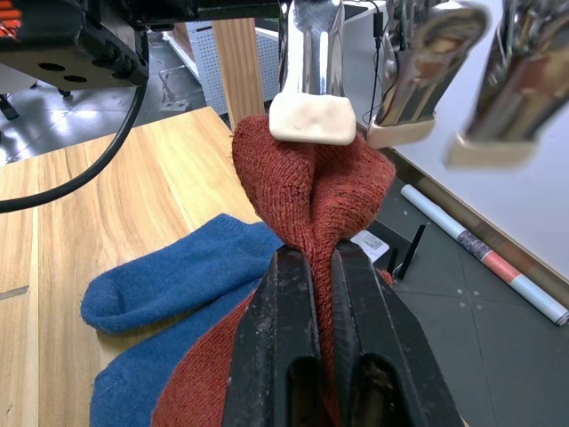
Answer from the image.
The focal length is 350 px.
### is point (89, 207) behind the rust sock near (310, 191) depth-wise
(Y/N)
Y

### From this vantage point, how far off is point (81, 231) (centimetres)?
34.1

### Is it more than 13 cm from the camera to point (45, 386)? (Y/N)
Y

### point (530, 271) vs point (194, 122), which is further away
point (530, 271)

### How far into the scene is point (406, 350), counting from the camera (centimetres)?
6.0

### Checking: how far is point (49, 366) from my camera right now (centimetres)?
24.6

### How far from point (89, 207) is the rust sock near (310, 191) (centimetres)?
34.3

